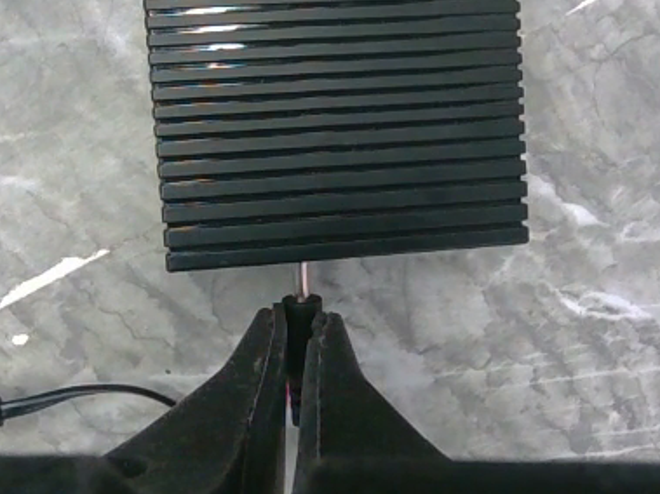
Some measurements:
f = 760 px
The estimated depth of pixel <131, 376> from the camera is 16.0 centimetres.
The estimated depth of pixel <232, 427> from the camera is 8.8 centimetres.
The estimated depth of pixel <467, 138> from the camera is 13.3 centimetres.
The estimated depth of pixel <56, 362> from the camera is 15.8 centimetres.
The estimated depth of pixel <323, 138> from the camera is 13.0 centimetres.
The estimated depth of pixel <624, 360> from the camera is 17.4 centimetres.
